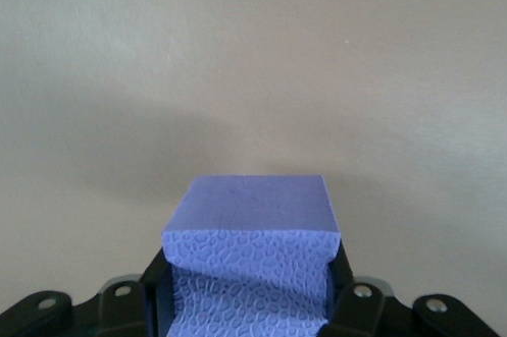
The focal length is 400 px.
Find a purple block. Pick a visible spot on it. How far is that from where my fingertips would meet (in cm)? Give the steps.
Where the fingertips would meet: at (253, 269), depth ≈ 16.4 cm
Purple block: at (251, 242), depth ≈ 13.1 cm
Ahead = object depth - fingertip depth = 13.1 - 16.4 = -3.3 cm
Right of the fingertips ≈ 0.1 cm
Down from the fingertips ≈ -2.2 cm
Distance = sqrt(ahead^2 + right^2 + down^2) = sqrt((-3.3)^2 + 0.1^2 + (-2.2)^2) = 4.0 cm
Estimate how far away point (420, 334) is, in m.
0.10
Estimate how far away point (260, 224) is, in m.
0.14
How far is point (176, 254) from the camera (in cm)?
13.2
